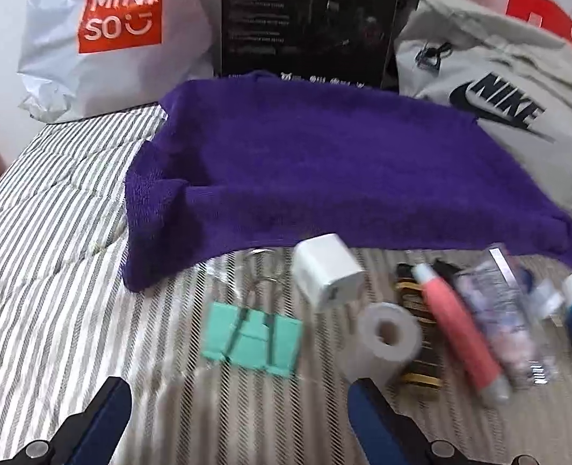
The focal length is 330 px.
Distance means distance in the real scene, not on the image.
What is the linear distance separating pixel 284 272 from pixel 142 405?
0.103 metres

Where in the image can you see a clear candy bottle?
(504, 319)

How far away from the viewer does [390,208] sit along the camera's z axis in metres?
0.185

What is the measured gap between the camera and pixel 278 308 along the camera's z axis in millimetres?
165

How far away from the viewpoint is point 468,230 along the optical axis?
7.99 inches

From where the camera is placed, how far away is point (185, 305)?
16.1 centimetres

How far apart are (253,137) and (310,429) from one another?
237mm

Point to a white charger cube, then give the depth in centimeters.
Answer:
[327,271], 15.5 centimeters

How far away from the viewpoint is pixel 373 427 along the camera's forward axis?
82mm

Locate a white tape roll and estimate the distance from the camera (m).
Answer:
(386, 341), 0.134 m

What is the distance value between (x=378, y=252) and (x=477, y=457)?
5.27 inches

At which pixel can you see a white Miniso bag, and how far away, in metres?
(116, 23), 0.245 metres

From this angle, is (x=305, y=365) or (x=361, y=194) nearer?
(x=305, y=365)

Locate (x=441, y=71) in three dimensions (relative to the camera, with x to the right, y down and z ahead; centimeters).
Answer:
(20.5, -21.6, 36.0)

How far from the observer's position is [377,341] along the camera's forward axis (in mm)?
126

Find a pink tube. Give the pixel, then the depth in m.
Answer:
[462,329], 0.149 m

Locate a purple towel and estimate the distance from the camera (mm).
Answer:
(341,173), 258 mm

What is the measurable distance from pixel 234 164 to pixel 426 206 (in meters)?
0.143

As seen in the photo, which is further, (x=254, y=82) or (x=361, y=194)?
(x=254, y=82)

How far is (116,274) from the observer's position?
0.557ft

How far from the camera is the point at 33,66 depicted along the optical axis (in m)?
0.266

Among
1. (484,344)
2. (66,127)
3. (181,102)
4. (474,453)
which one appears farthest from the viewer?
(66,127)

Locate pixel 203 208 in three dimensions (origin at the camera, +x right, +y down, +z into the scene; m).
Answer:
(-0.042, -0.013, 0.169)
